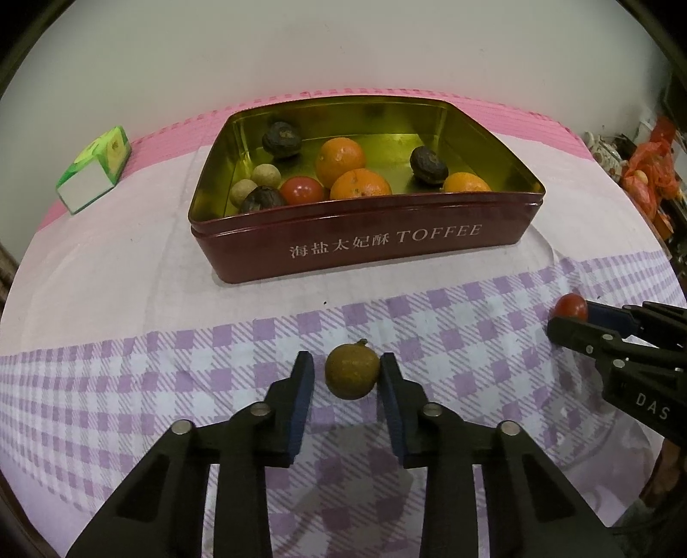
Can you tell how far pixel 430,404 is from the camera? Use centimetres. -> about 7.9 centimetres
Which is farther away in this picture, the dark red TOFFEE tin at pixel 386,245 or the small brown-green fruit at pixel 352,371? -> the dark red TOFFEE tin
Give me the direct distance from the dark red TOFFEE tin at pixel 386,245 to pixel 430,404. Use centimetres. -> about 9.9 centimetres
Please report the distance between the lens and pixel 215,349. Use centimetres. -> about 13.4 centimetres
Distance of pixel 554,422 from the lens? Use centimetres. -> about 10.7 centimetres
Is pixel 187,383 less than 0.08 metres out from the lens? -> no
